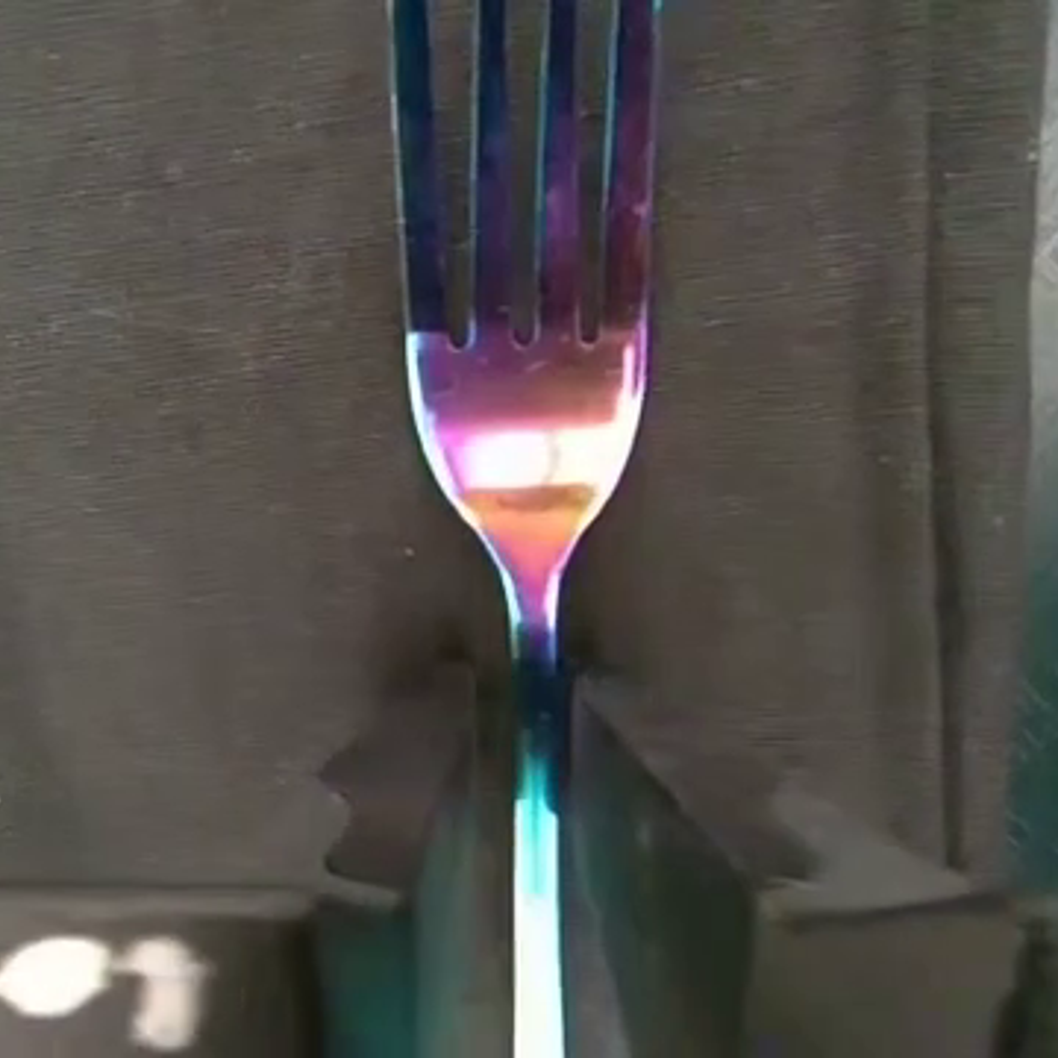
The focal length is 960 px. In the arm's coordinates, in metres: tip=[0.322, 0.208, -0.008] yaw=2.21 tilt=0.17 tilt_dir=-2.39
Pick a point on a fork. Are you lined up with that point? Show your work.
Fork: pixel (524, 398)
Spot straight below the gripper: (524, 703)
Offset right in the picture ≈ 0.000 m
Offset up in the picture ≈ 0.035 m
Picture right, in the arm's axes = (cos(yaw), sin(yaw)) = (cos(2.21), sin(2.21)) = (-0.597, 0.803)
Picture up, in the arm's axes = (-sin(yaw), cos(yaw)) = (-0.803, -0.597)
Move = offset right × picture right + offset up × picture up = 0.000 × (-0.597, 0.803) + 0.035 × (-0.803, -0.597) = (-0.028, -0.021) m
New position = tip + move = (0.322, 0.208) + (-0.028, -0.021) = (0.294, 0.187) m
Length of the move = √((-0.028)² + (-0.021)²) = 0.035 m
Lined up (within 0.02 m)? 0.035 ≥ 0.02, so no
